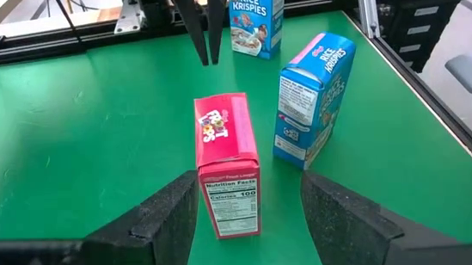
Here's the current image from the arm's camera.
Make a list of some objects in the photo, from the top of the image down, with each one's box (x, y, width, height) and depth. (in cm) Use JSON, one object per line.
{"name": "blue cereal box", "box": [273, 33, 83, 136], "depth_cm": 22.2}
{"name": "red cereal box", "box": [194, 93, 67, 145], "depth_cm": 17.9}

